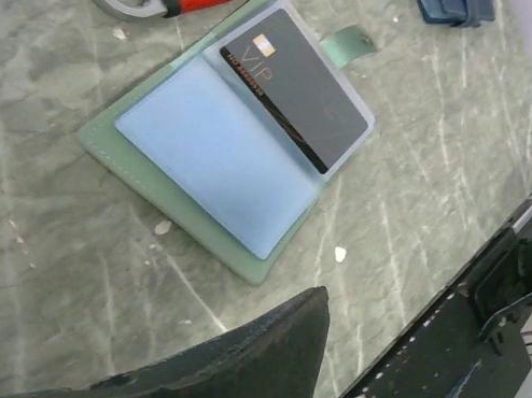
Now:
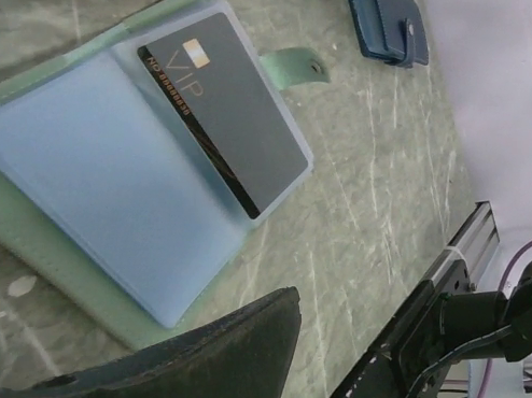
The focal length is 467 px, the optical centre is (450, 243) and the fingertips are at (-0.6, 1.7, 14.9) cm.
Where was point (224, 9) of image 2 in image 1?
[283, 5]
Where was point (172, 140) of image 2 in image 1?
[252, 116]
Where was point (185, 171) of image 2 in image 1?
[265, 139]
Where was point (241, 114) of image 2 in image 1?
[305, 90]
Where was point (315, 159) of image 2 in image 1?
[379, 122]
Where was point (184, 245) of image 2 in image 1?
[269, 197]
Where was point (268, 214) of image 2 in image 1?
[336, 170]
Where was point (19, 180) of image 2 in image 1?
[150, 152]
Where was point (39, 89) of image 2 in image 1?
[157, 90]
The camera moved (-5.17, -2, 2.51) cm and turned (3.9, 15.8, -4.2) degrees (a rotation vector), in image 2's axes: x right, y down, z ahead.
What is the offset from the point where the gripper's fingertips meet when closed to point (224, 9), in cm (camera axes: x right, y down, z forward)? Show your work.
Same point in image 1: (283, 5)
Lens distortion: small
With the camera's turn undone = (283, 5) rotated by (-3.9, -15.8, 4.2) degrees = (147, -5)
Shift in x = 147 - 224 = -77 px
Pixels from centre = 147 - 450 = -303 px
Depth = (focal length * move right - pixels from centre * move ahead) / shift = (467 * (-5.17) - (-303) * 2.51) / (-77) = (-2414.39 - (-760.53)) / (-77) = -1653.86 / (-77) = 21.5 cm
Right of the camera ≈ -10.5 cm
Down from the camera ≈ -11.0 cm
From the fingertips = (right, down, depth) - fingertips = (-10.5, -11.0, 21.5) - (-0.6, 1.7, 14.9) = (-9.9, -12.7, 6.6) cm
Would the fingertips close on that exact spot? no
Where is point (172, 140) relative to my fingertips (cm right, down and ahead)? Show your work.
Same point in image 1: (252, 116)
Lens distortion: small
With the camera's turn undone = (252, 116) rotated by (-3.9, -15.8, 4.2) degrees = (92, 109)
Shift in x = 92 - 172 = -80 px
Pixels from centre = 92 - 450 = -358 px
Depth = (focal length * move right - pixels from centre * move ahead) / shift = (467 * (-5.17) - (-358) * 2.51) / (-80) = (-2414.39 - (-898.58)) / (-80) = -1515.81 / (-80) = 18.9 cm
Right of the camera ≈ -11.4 cm
Down from the camera ≈ -4.2 cm
From the fingertips = (right, down, depth) - fingertips = (-11.4, -4.2, 18.9) - (-0.6, 1.7, 14.9) = (-10.8, -5.9, 4.0) cm
Would the fingertips close on that exact spot? no
